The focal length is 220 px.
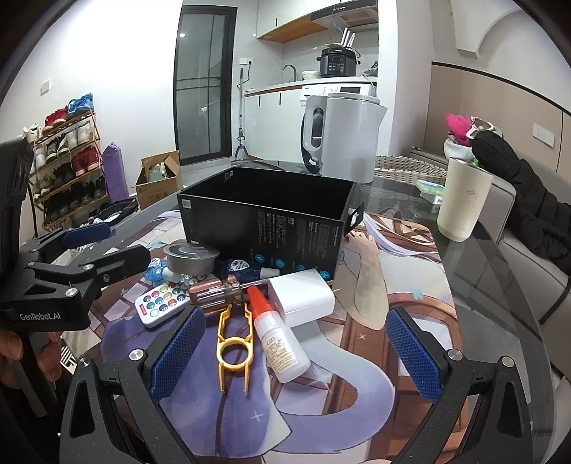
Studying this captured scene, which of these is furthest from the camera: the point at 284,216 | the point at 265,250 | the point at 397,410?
the point at 265,250

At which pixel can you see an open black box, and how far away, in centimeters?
[268, 214], 18.8 centimeters

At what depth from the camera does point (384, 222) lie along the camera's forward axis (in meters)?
0.33

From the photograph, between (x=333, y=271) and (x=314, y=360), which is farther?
(x=333, y=271)

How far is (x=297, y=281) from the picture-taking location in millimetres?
175

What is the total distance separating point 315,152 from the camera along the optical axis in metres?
0.55

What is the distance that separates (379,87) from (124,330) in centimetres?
137.5

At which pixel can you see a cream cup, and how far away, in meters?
(464, 200), 0.259 meters

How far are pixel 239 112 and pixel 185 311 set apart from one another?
2721mm

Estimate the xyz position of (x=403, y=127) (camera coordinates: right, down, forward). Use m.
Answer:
(0.634, -0.705, 1.043)

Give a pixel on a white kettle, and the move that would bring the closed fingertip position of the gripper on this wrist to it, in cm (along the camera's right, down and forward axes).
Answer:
(346, 137), offset (11.7, -29.1, 32.8)

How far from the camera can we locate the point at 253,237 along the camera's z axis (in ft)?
0.67

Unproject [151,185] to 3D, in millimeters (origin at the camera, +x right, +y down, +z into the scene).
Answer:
(-982, -418, 1212)

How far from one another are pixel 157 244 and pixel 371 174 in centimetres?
49.4

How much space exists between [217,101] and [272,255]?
2607 millimetres

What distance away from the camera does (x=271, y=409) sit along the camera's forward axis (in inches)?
4.37

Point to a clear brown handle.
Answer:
(218, 291)

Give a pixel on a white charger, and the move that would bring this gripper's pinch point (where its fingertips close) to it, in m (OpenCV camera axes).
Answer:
(302, 298), offset (0.003, 0.002, 0.031)

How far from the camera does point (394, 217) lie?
1.150 feet

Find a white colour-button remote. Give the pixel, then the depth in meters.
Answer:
(162, 303), 0.167 meters

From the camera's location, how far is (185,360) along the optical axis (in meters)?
0.08

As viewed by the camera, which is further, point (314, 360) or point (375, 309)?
point (375, 309)

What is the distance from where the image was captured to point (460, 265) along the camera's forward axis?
24.9cm
